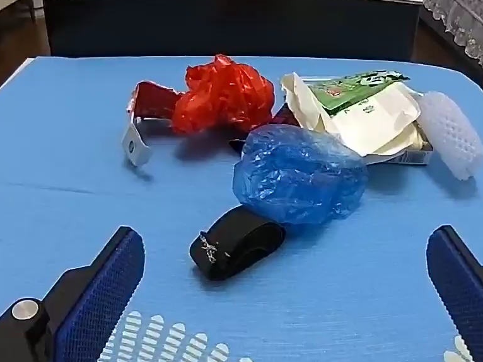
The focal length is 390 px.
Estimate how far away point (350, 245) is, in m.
0.275
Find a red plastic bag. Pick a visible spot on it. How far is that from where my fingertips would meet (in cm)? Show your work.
Where the fingertips would meet: at (287, 225), depth ≈ 13.1 cm
Red plastic bag: at (229, 92), depth ≈ 34.2 cm
Forward = object depth - fingertip depth = 34.2 - 13.1 = 21.1 cm
Right of the fingertips ≈ -5.2 cm
Down from the fingertips ≈ -6.2 cm
Total distance = √(forward² + right² + down²) = √(21.1² + (-5.2)² + (-6.2)²) = 22.6 cm
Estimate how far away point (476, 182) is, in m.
0.343
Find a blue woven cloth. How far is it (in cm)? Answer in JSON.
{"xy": [334, 342], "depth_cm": 20.6}
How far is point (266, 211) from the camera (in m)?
0.247
